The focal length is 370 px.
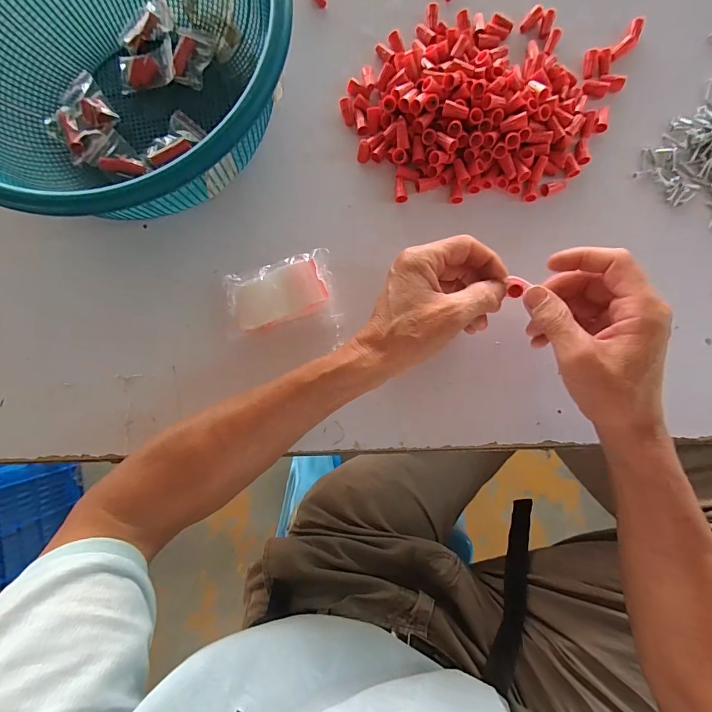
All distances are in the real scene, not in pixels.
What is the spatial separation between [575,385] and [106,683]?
326 mm

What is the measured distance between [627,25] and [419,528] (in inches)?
22.82

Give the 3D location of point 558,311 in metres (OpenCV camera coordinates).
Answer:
(0.144, -0.032, 0.263)

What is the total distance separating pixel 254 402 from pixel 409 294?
140 mm

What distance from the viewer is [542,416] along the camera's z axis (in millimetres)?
337

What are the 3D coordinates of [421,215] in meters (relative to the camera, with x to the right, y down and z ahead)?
(0.062, -0.133, 0.353)

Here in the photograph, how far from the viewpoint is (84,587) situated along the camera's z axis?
220mm

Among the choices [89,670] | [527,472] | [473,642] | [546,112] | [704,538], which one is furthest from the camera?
[527,472]

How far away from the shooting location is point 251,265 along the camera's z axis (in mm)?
354

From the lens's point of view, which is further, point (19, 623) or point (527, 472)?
point (527, 472)

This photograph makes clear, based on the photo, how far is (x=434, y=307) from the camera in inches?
10.31

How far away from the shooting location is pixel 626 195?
35.3 cm

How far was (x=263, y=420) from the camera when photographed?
0.900ft

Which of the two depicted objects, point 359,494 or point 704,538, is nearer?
point 704,538

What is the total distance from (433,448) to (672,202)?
32.4 centimetres

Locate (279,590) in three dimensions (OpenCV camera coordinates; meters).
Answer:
(-0.077, 0.237, 0.376)

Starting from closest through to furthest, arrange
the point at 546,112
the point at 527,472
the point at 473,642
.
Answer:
the point at 546,112 < the point at 473,642 < the point at 527,472

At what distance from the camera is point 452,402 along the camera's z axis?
0.34m

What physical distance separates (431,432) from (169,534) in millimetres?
229

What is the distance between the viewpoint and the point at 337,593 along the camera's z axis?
374 millimetres

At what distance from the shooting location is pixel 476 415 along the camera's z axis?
34.1cm

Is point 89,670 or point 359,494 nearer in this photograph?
point 89,670

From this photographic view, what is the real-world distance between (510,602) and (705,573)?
208 mm
